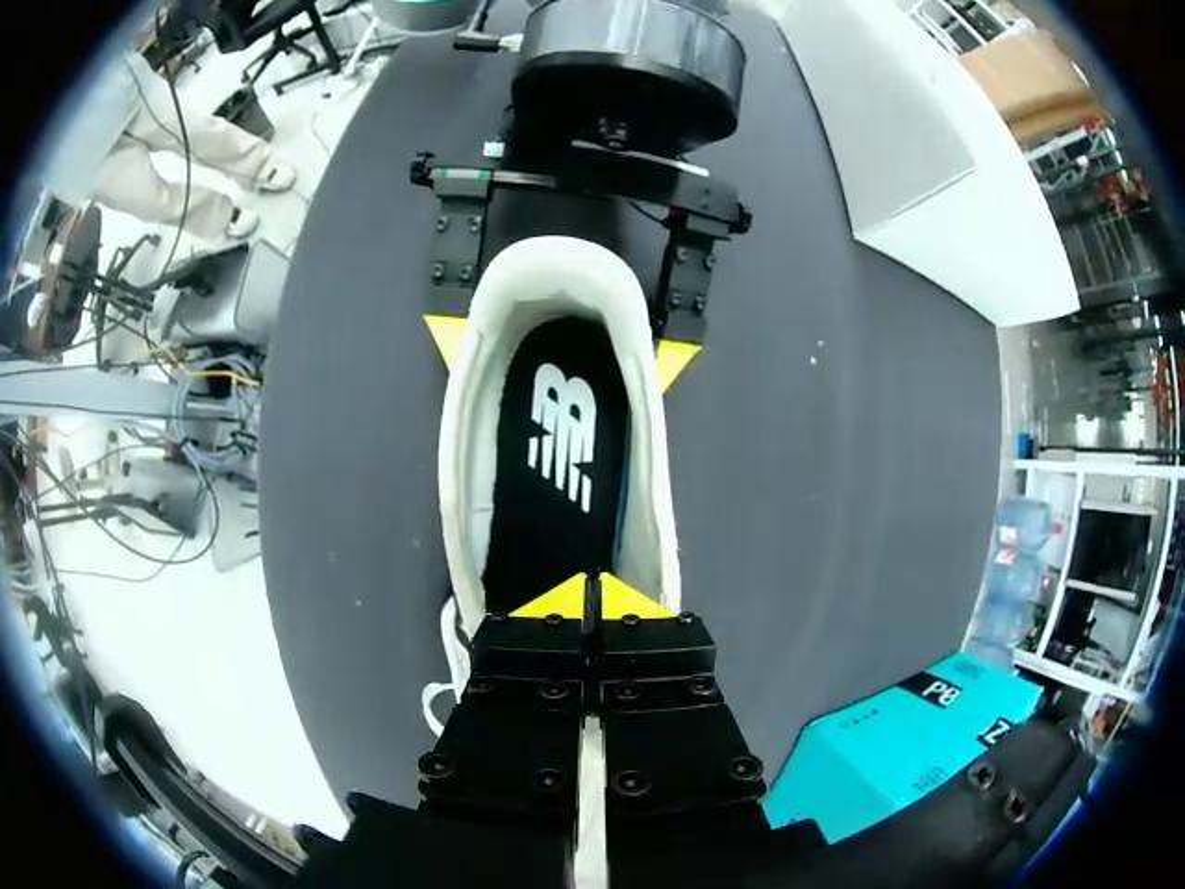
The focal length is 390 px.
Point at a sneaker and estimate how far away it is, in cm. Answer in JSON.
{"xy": [552, 471], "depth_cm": 16.7}
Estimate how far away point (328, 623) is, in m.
0.183
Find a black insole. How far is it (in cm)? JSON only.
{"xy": [565, 406], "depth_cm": 16.5}
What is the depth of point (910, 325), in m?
0.245
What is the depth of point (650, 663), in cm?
7.6
